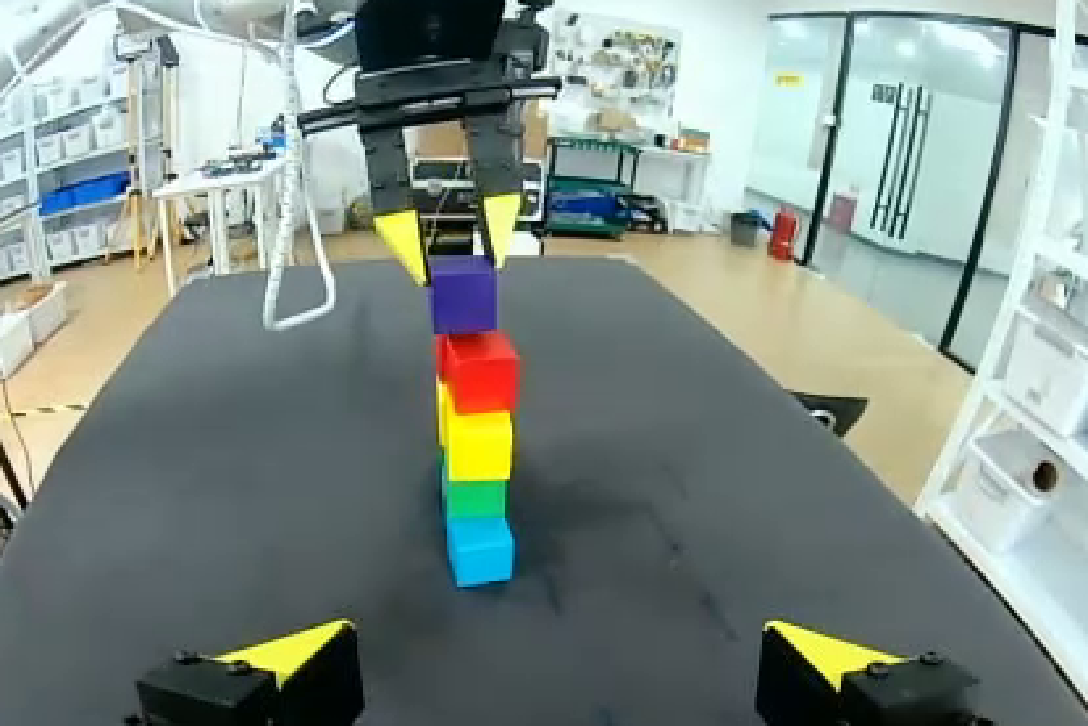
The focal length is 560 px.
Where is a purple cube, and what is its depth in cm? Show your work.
Position in the image: (461, 282)
Opposite edges: (433, 296), (496, 292)
Apparent span = √((496 − 433)² + (296 − 292)²) = 63 px
Real span ≈ 3.0 cm
Distance from the camera = focal length × real span / apparent span = 560 × 3.0 / 63 = 26.7 cm
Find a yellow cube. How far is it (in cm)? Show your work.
Position in the image: (476, 440)
Opposite edges: (478, 414), (478, 480)
Apparent span = 480 − 414 = 66 px
Real span ≈ 3.3 cm
Distance from the camera = focal length × real span / apparent span = 560 × 3.3 / 66 = 28.0 cm
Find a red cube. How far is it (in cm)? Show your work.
Position in the image: (476, 364)
Opposite edges: (476, 335), (481, 411)
Apparent span = √((481 − 476)² + (411 − 335)²) = 76 px
Real span ≈ 3.7 cm
Distance from the camera = focal length × real span / apparent span = 560 × 3.7 / 76 = 27.3 cm
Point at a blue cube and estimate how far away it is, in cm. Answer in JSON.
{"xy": [476, 540], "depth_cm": 27.7}
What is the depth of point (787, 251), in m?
4.493
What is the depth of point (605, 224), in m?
4.312
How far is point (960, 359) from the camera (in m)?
3.043
